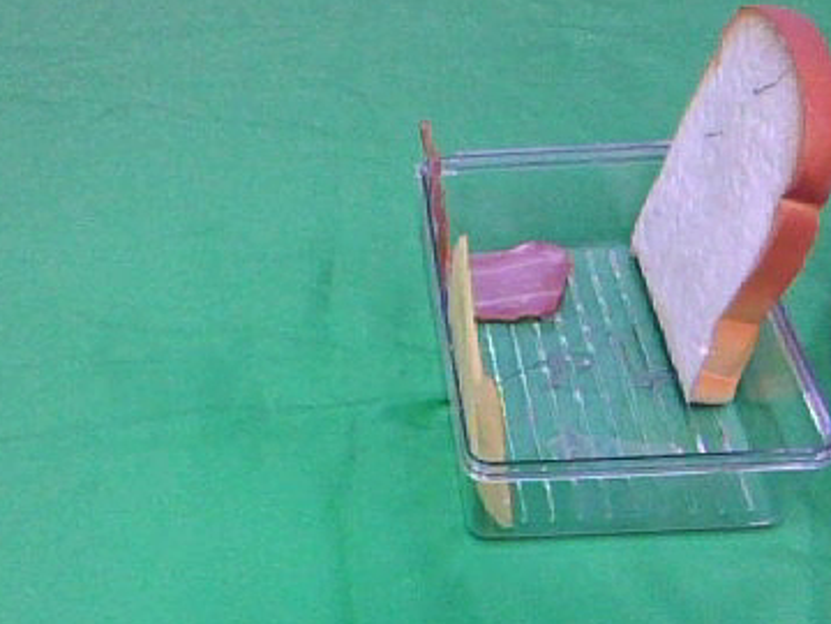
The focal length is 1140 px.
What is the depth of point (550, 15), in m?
0.69
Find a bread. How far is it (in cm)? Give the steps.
Location: (728, 216)
Opposite edges: (671, 354), (814, 28)
Size in pixels = sqrt((814 - 671)^2 + (354 - 28)^2) = 356 px
Physical size ≈ 13.5 cm
Depth = focal length * physical size / size in pixels = 1140 * 13.5 / 356 = 43.2 cm
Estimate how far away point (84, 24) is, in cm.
69.1
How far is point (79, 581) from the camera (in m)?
0.43
